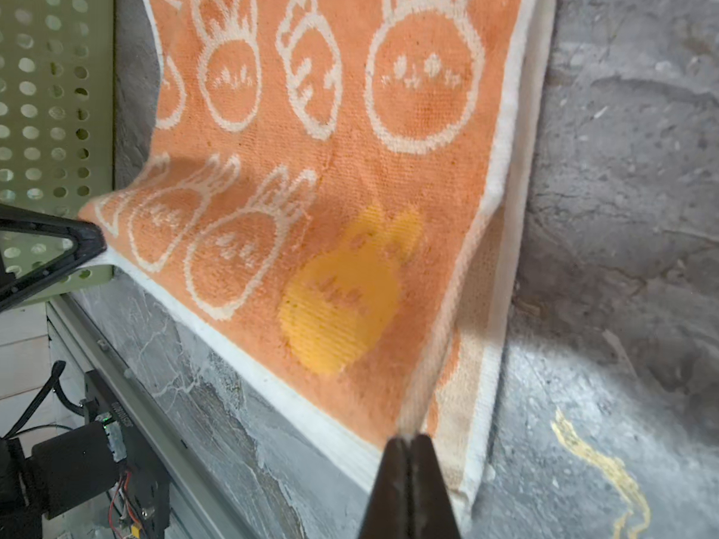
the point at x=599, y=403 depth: 0.11 metres.
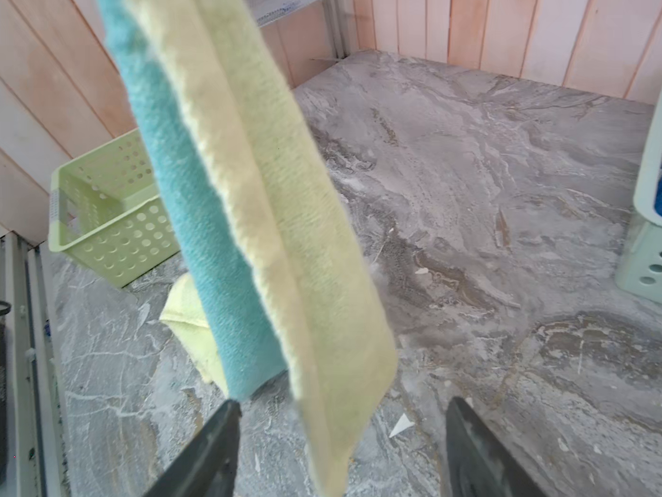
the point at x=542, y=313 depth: 0.26 metres.
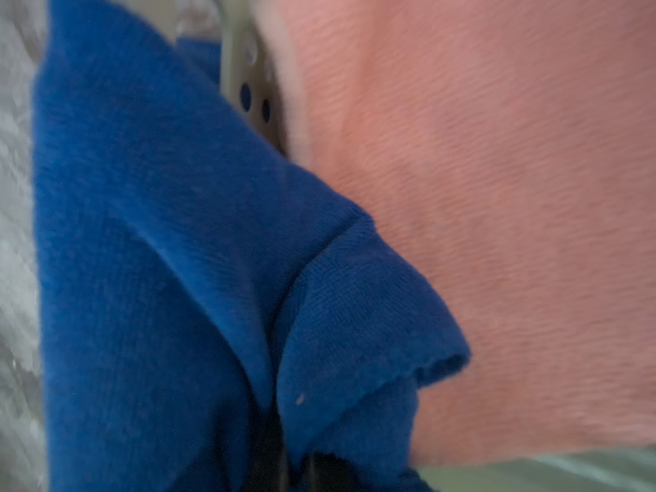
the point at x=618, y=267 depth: 0.11 metres.
